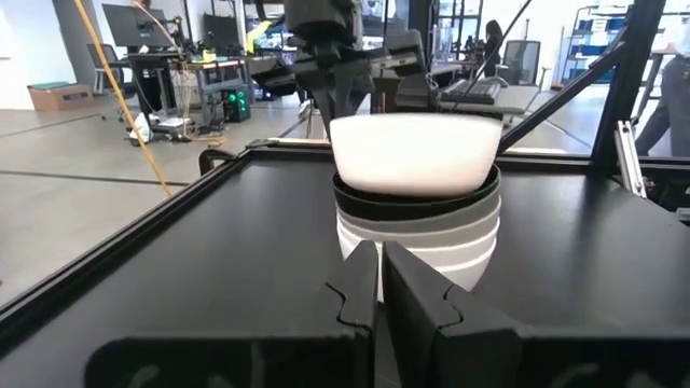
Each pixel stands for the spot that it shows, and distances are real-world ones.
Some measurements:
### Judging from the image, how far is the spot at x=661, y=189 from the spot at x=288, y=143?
The segment joining the spot at x=661, y=189 and the spot at x=288, y=143 has a length of 0.759 m.

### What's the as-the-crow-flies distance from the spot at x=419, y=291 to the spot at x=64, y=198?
Measured point to point, the spot at x=419, y=291 and the spot at x=64, y=198 are 3.529 m apart.

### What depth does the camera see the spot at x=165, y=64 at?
The spot at x=165, y=64 has a depth from the camera of 4.079 m.

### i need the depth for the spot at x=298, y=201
The spot at x=298, y=201 sits 0.558 m from the camera.

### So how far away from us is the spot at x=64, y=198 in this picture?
Along the camera's viewing axis, the spot at x=64, y=198 is 2.760 m out.

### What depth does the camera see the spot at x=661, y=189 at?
Along the camera's viewing axis, the spot at x=661, y=189 is 0.660 m out.

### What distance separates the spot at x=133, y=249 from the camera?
From the viewpoint of this photo, the spot at x=133, y=249 is 0.429 m away.

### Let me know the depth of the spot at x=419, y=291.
The distance between the lens and the spot at x=419, y=291 is 0.070 m.

